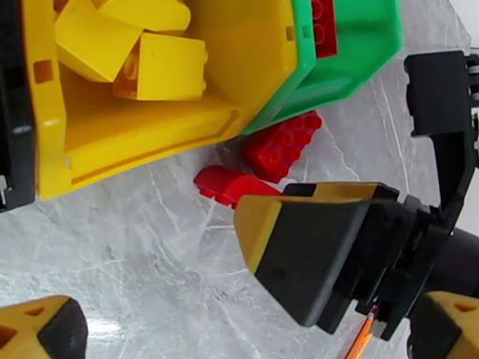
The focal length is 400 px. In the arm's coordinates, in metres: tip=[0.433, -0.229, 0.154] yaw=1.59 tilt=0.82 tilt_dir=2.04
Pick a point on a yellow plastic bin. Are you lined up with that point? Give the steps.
Yellow plastic bin: at (94, 133)
Spot straight below the gripper: (68, 188)
Gap right in the image ≈ 0.004 m
Gap up in the image ≈ 0.034 m
Image right, in the arm's axes = (cos(yaw), sin(yaw)) = (cos(1.59), sin(1.59)) = (-0.019, 1.000)
Image up, in the arm's axes = (-sin(yaw), cos(yaw)) = (-1.000, -0.019)
Move = gap right × image right + gap up × image up = 0.004 × (-0.019, 1.000) + 0.034 × (-1.000, -0.019) = (-0.034, 0.003) m
New position = tip + move = (0.433, -0.229) + (-0.034, 0.003) = (0.399, -0.226) m
Distance to move = √((-0.034)² + 0.003²) = 0.034 m
Lined up (within 0.02 m)? 0.034 ≥ 0.02, so no
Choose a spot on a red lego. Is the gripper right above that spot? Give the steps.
Red lego: at (270, 151)
Spot straight below the gripper: (68, 188)
Gap right in the image ≈ 0.132 m
Gap up in the image ≈ 0.005 m
Image right, in the arm's axes = (cos(yaw), sin(yaw)) = (cos(1.59), sin(1.59)) = (-0.019, 1.000)
Image up, in the arm's axes = (-sin(yaw), cos(yaw)) = (-1.000, -0.019)
Move = gap right × image right + gap up × image up = 0.132 × (-0.019, 1.000) + 0.005 × (-1.000, -0.019) = (-0.008, 0.132) m
New position = tip + move = (0.433, -0.229) + (-0.008, 0.132) = (0.425, -0.097) m
Distance to move = √((-0.008)² + 0.132²) = 0.132 m
Lined up (within 0.02 m)? 0.132 ≥ 0.02, so no
